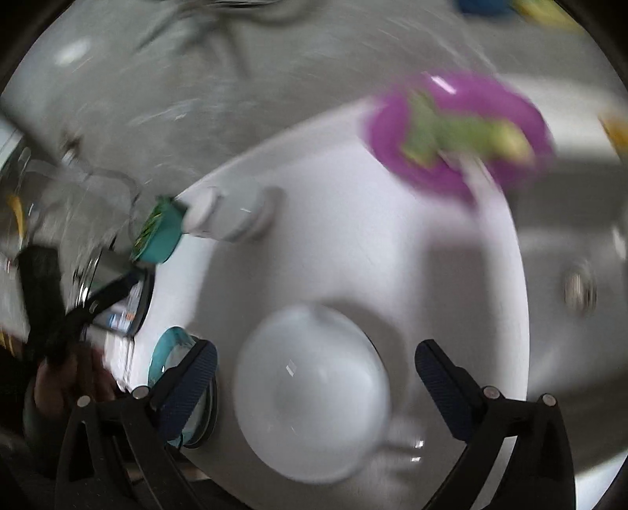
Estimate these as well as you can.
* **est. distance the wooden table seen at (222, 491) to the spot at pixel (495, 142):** Wooden table not visible.
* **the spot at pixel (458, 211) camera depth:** 234 millimetres.
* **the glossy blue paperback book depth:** No glossy blue paperback book in this image.
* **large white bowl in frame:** Yes.
